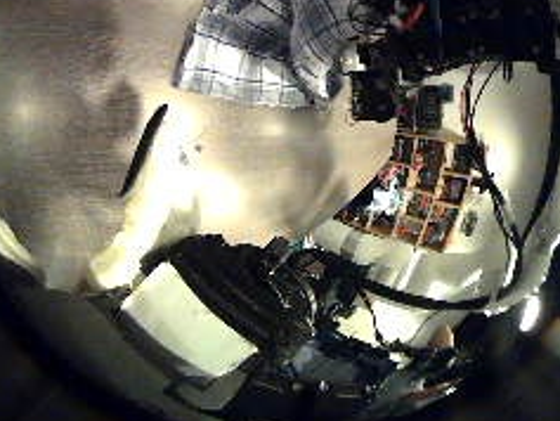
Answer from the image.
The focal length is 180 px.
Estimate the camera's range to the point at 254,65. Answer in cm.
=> 13.8
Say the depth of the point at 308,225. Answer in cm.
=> 42.4
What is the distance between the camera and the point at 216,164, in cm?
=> 19.9
